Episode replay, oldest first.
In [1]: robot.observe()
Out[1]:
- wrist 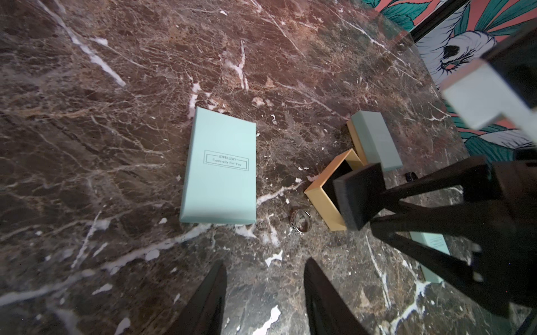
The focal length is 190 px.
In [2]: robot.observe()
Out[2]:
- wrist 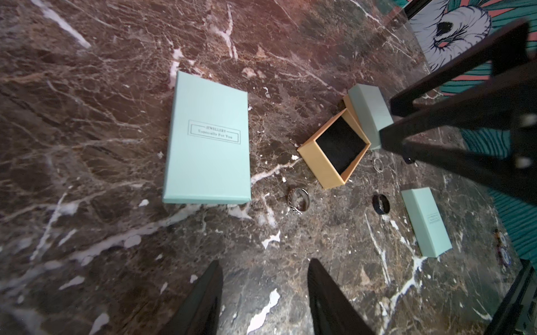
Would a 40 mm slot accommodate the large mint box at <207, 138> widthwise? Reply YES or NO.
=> NO
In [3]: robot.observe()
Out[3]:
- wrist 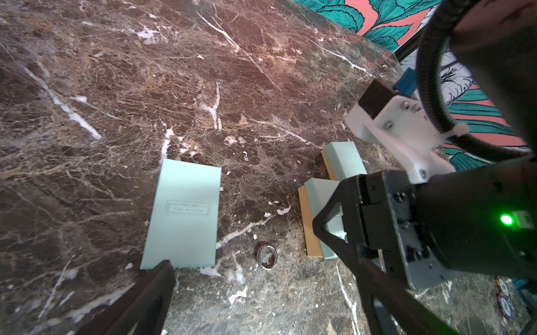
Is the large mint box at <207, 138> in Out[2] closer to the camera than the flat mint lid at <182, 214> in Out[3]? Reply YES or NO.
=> YES
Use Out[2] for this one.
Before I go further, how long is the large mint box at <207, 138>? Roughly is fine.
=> 81 mm
